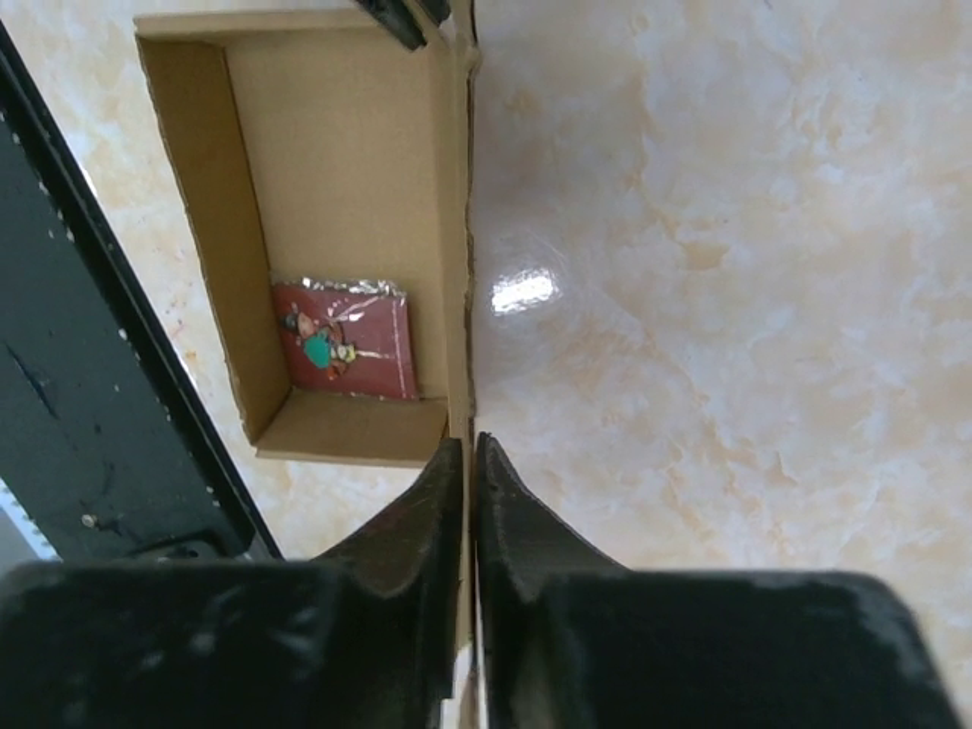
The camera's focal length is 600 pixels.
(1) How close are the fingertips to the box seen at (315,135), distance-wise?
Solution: 17.6 cm, roughly.
